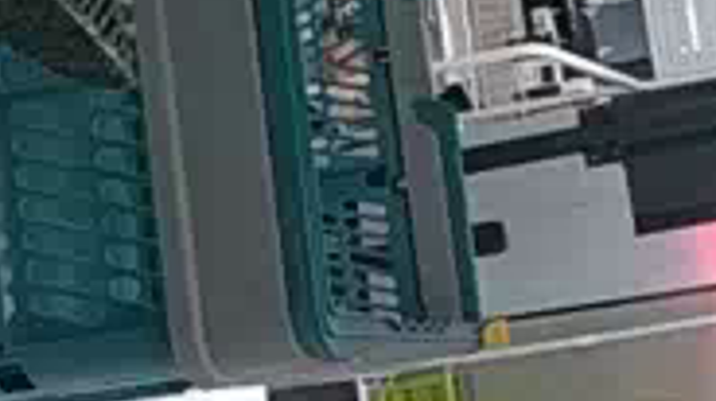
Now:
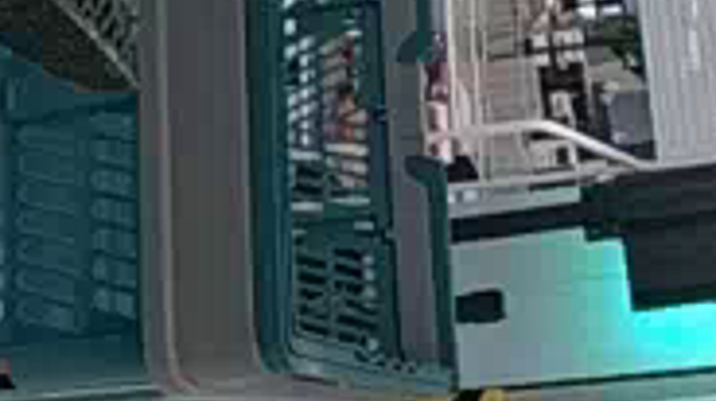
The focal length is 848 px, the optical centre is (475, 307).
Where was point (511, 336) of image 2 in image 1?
[514, 267]
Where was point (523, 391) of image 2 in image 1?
[525, 320]
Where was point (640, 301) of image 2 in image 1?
[643, 225]
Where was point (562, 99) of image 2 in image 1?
[544, 15]
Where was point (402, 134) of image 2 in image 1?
[407, 76]
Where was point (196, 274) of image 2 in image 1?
[219, 257]
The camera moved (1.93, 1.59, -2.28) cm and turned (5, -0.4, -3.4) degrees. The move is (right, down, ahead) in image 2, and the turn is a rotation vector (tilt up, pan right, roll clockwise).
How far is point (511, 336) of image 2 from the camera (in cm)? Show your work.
Same point in image 1: (514, 267)
Lens distortion: small
With the camera's turn undone = (514, 267) rotated by (-5, 0.4, 3.4) degrees = (520, 344)
Parallax in x = 520 - 511 = 9 px, too small to triangulate
Depth ~ 240.4 cm
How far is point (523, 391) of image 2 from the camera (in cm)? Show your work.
Same point in image 1: (525, 320)
Lens distortion: small
With the camera's turn undone = (525, 320) rotated by (-5, 0.4, 3.4) degrees = (528, 397)
Parallax in y = 397 - 391 = 6 px, too small to triangulate
Depth ~ 238.5 cm
